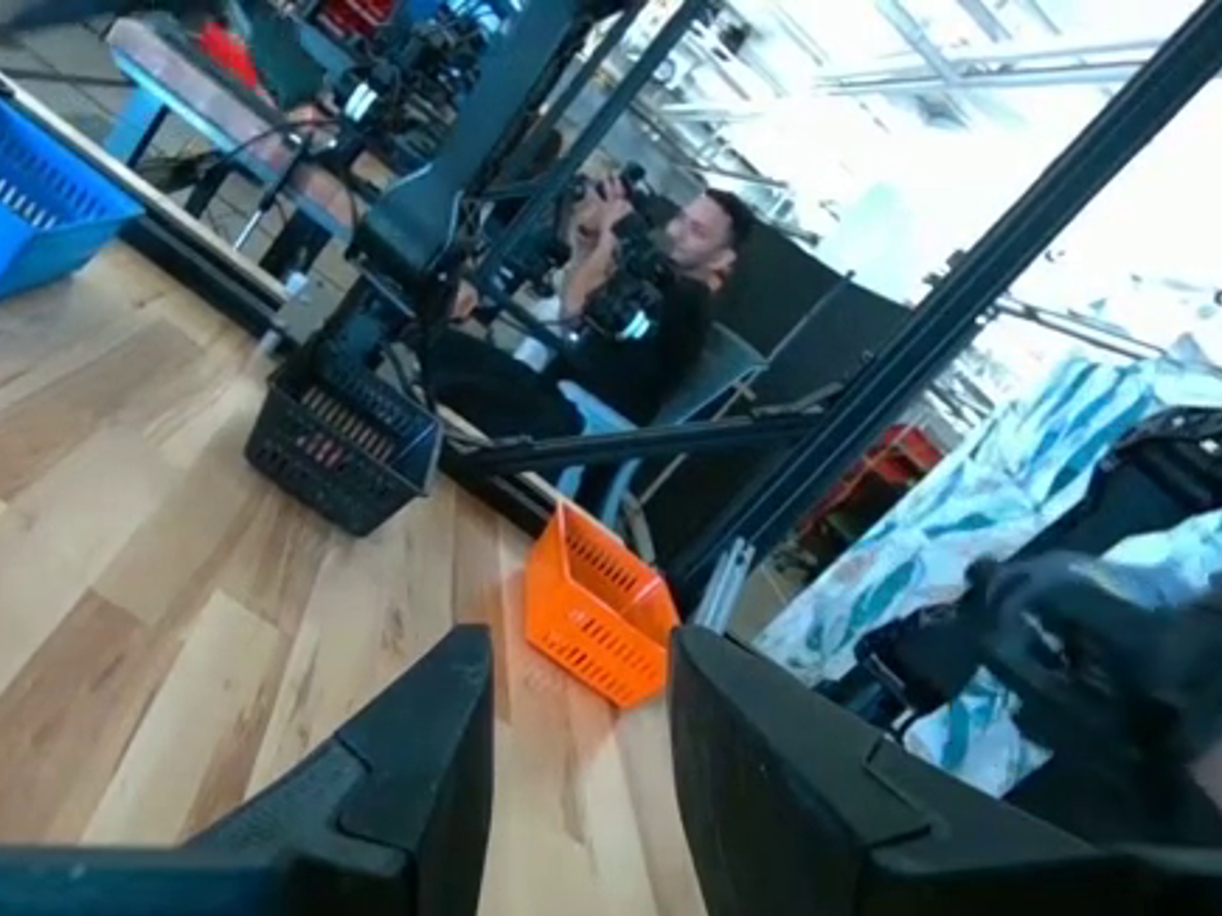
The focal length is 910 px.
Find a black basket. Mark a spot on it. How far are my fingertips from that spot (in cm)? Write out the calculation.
Where the fingertips would meet: at (593, 672), depth: about 11.0 cm
Black basket: at (344, 445), depth: about 52.7 cm
Forward = object depth - fingertip depth = 52.7 - 11.0 = 41.7 cm
Right of the fingertips: about -10.6 cm
Down from the fingertips: about -5.8 cm
Total distance = sqrt(forward^2 + right^2 + down^2) = sqrt(41.7^2 + (-10.6)^2 + (-5.8)^2) = 43.4 cm
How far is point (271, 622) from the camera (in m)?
0.430
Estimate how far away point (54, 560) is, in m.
0.362
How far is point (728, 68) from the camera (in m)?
4.360
